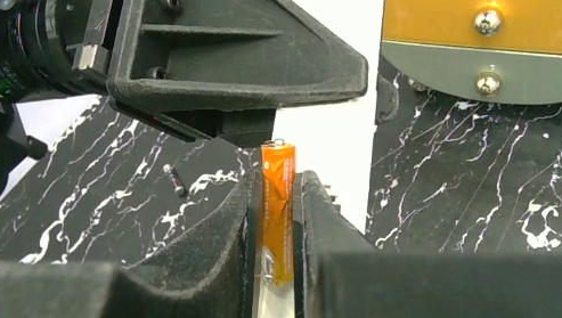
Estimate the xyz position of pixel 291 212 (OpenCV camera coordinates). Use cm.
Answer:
(0.3, 1.5, 14.4)

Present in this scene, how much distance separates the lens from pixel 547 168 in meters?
0.43

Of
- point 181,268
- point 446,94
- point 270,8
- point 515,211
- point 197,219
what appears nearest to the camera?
point 181,268

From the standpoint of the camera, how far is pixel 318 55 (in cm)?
15.5

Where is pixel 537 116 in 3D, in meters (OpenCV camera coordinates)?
(0.245, -0.040, 0.456)

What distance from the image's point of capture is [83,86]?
0.23 metres

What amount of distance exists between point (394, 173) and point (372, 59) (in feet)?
1.10

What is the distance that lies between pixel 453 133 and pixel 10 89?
1.258 ft

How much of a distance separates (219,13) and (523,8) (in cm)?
27.1

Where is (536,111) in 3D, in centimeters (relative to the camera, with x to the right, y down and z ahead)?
(24.6, -4.6, 46.0)

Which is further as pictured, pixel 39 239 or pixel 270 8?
pixel 39 239

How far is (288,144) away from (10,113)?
0.17 metres

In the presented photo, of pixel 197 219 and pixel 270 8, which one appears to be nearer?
pixel 270 8

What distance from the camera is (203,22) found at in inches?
7.01

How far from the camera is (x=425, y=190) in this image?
46.1 cm

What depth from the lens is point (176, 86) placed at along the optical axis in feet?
0.52

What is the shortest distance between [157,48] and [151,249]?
15.70 inches

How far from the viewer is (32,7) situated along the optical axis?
0.22 metres

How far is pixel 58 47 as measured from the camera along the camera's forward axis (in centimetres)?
21.2

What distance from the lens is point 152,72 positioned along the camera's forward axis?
17.0cm

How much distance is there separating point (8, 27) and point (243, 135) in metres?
0.12

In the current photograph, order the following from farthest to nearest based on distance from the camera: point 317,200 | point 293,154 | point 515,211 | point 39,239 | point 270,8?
point 39,239, point 515,211, point 270,8, point 293,154, point 317,200

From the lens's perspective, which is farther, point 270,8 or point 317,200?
point 270,8
